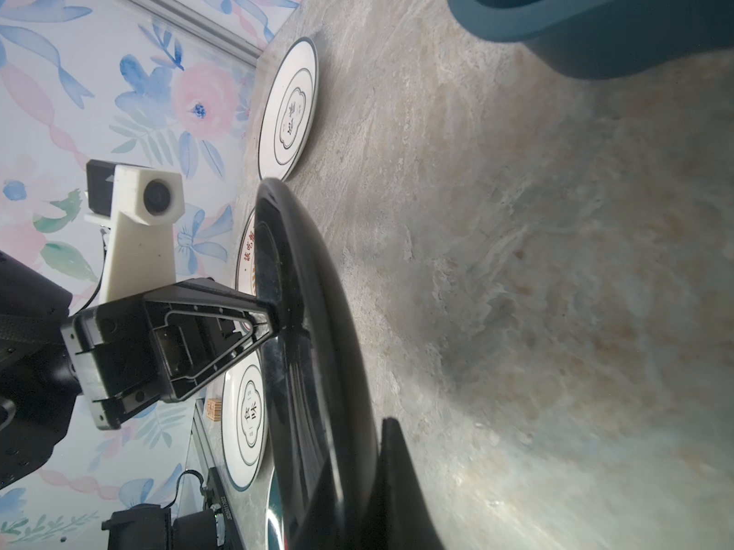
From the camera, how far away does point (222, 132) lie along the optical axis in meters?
0.66

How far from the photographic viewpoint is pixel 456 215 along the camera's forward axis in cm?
19.7

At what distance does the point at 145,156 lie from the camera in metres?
0.58

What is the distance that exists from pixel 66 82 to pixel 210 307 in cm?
62.5

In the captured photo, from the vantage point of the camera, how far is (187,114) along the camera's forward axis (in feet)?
2.03

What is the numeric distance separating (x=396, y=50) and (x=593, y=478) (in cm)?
29.8

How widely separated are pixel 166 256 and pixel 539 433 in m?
0.24

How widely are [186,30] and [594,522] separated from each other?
83.5 centimetres

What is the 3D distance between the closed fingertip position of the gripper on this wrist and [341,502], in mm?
34

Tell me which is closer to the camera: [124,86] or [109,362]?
[109,362]

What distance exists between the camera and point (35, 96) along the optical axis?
1.596 ft

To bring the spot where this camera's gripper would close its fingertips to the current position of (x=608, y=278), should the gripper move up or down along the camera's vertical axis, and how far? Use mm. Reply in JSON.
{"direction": "up", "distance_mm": 49}

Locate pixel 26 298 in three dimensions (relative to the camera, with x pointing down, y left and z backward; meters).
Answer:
(0.014, 0.217, -0.189)

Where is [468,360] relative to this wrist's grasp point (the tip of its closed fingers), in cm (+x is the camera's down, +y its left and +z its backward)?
(-0.5, -6.0, -8.3)

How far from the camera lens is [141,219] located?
0.18 meters

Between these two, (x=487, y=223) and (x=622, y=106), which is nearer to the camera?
(x=622, y=106)

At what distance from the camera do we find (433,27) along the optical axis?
0.23 metres

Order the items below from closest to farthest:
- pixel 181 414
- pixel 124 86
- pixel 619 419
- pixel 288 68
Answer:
pixel 619 419
pixel 288 68
pixel 124 86
pixel 181 414

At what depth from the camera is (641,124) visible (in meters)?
0.13

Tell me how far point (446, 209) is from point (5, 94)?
712mm

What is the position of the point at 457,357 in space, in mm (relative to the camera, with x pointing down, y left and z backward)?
(46, -53, -185)

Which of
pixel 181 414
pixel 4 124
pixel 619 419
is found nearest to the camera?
pixel 619 419

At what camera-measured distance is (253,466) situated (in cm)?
37.6

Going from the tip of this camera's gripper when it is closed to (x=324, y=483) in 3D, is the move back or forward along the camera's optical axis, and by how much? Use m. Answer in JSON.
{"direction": "back", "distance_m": 0.030}

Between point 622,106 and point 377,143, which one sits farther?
point 377,143

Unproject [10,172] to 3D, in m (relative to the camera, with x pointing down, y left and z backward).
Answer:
(-0.155, 0.575, -0.477)

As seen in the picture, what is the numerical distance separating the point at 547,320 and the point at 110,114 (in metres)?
0.74
